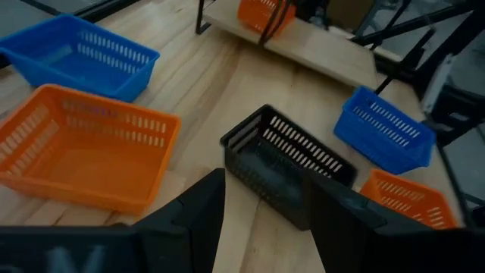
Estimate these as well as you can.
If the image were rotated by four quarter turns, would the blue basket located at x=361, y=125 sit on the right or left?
right
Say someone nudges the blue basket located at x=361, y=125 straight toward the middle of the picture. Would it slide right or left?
left
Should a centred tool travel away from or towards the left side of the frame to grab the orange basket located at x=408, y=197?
away from
